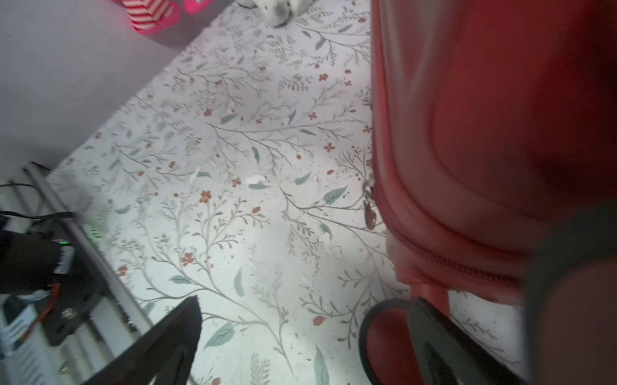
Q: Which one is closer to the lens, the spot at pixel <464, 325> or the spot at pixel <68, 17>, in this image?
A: the spot at pixel <464, 325>
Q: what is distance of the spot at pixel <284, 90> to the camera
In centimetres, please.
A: approximately 36.8 cm
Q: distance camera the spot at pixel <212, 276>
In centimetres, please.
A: approximately 24.9 cm
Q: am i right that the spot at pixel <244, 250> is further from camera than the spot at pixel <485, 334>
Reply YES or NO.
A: YES
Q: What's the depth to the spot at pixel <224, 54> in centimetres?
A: approximately 47.6 cm
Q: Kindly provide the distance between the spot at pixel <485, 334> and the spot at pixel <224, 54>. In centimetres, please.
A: approximately 58.6 cm
